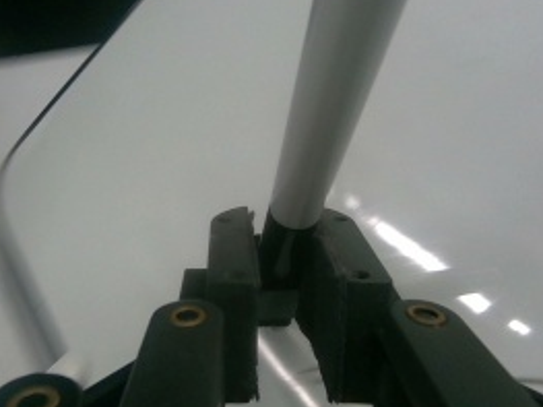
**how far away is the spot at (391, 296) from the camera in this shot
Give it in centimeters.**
~7.7 cm

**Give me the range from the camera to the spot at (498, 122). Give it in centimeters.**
~11.8 cm

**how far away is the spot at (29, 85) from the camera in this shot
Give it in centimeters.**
~34.2 cm

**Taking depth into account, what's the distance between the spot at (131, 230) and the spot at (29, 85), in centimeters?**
~25.5 cm

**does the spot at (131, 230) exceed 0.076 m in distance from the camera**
Yes

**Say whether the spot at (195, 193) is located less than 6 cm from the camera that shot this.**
No

